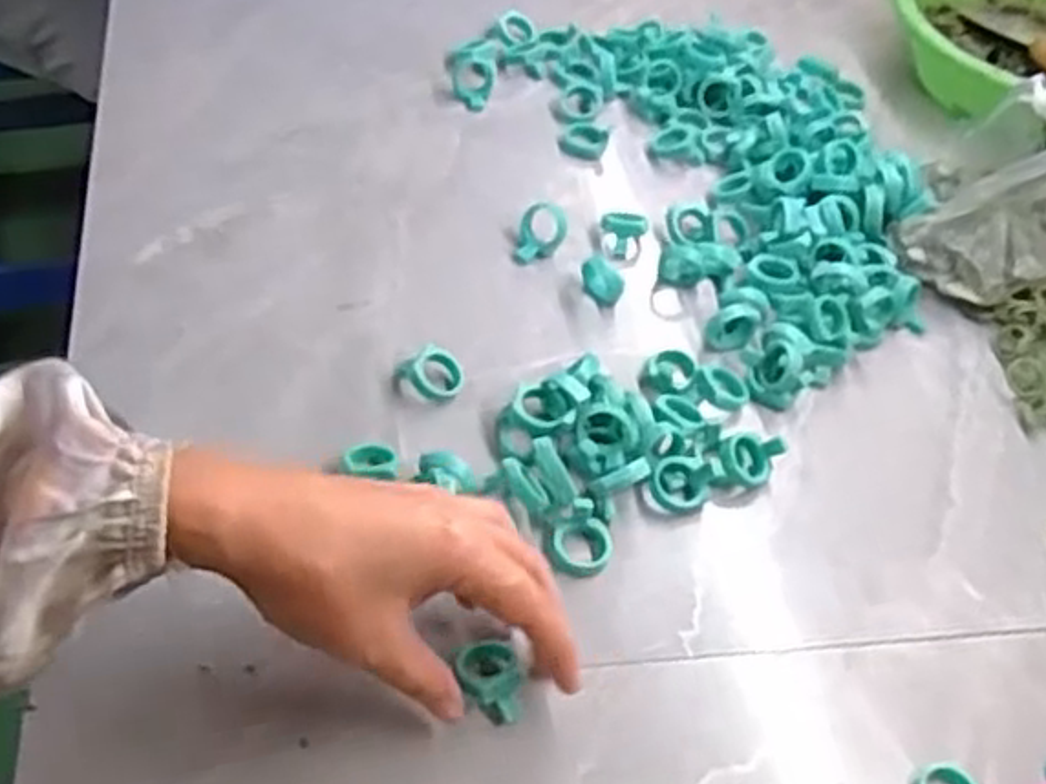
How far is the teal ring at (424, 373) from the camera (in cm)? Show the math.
Opposite edges: (392, 373), (463, 373)
Physical size ≈ 3.6 cm
Size in pixels = 463 − 392 = 71 px
Focal length ≈ 1150 px
Distance = focal length × physical size ÷ size in pixels = 1150 × 3.6 ÷ 71 = 58.3 cm
